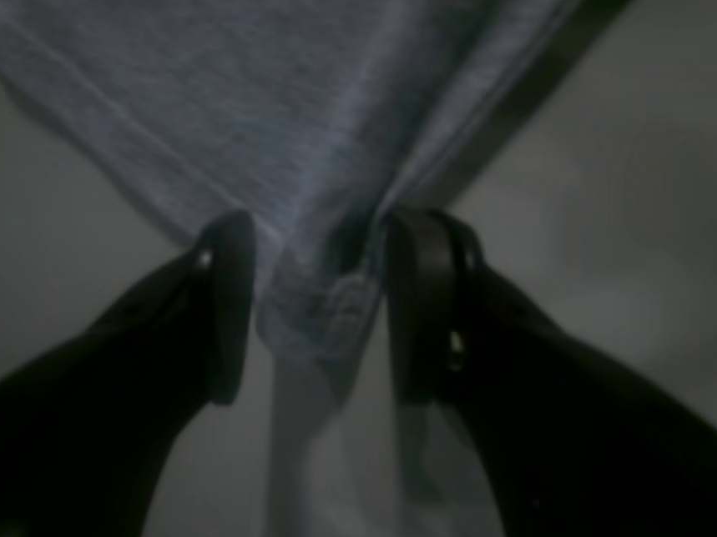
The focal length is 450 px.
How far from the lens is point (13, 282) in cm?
18.7

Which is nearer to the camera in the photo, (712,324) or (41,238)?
(712,324)

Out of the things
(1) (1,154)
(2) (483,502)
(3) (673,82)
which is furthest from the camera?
(1) (1,154)

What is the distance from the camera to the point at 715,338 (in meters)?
0.093

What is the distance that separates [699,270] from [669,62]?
4.0 cm

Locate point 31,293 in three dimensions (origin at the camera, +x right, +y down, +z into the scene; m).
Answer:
(-0.138, 0.010, 0.183)

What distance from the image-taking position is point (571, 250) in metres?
0.100

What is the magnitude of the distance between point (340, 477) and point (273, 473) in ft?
0.085

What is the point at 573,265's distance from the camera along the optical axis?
0.330 feet

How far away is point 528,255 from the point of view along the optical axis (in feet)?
0.340

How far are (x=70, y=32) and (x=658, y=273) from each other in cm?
18.1

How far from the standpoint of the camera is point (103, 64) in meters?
0.141

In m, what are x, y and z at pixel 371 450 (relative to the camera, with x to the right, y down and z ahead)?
(0.004, 0.053, 0.132)

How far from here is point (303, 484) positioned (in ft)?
0.480

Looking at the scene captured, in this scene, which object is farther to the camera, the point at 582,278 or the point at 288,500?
the point at 288,500

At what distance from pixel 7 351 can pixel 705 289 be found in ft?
0.855

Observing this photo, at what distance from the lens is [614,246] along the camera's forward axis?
0.317ft

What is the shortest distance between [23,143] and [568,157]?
183 millimetres

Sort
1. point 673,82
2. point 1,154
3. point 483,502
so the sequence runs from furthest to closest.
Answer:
point 1,154 > point 483,502 > point 673,82

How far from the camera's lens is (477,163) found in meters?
0.103

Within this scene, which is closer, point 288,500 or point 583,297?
point 583,297

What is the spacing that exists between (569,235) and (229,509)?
14.8 cm

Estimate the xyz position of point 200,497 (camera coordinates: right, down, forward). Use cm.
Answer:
(-6.0, 8.7, 17.0)
